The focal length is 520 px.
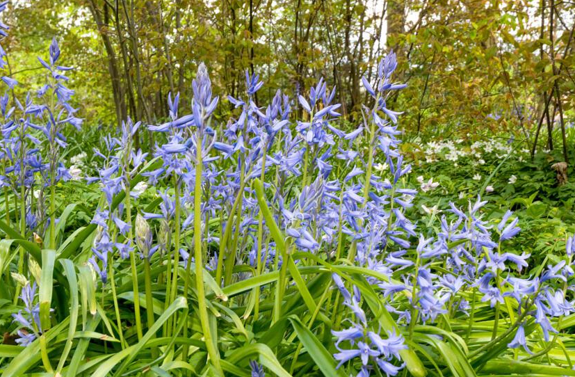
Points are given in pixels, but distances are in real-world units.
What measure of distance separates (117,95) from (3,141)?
6795mm

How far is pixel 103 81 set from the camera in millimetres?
10496

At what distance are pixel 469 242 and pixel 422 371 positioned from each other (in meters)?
0.59

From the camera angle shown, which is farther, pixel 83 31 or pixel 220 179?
pixel 83 31

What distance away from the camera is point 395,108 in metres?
8.03

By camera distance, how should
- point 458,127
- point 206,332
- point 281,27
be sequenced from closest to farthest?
point 206,332
point 458,127
point 281,27

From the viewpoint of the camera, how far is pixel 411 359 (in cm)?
140

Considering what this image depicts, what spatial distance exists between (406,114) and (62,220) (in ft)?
19.2

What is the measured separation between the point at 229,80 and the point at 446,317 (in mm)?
5915

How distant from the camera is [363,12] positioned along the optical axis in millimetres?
7604

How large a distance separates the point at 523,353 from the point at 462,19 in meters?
5.87

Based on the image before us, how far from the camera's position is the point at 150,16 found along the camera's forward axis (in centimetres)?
724

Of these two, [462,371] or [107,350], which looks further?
[107,350]

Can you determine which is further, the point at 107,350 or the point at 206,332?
the point at 107,350

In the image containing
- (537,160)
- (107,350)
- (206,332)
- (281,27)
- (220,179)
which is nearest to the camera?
(206,332)

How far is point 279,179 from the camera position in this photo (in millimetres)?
1791

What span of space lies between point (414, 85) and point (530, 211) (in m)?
4.86

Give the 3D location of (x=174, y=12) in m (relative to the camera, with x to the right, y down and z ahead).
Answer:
(-1.53, -2.38, 7.05)

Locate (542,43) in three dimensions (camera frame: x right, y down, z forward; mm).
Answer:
(2102, -1194, 4271)

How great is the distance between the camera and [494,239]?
3592 mm

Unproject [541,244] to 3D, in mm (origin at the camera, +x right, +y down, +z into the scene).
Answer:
(1466, 322, 3002)

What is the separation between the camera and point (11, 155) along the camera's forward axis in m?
2.23

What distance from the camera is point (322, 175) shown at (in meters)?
1.70
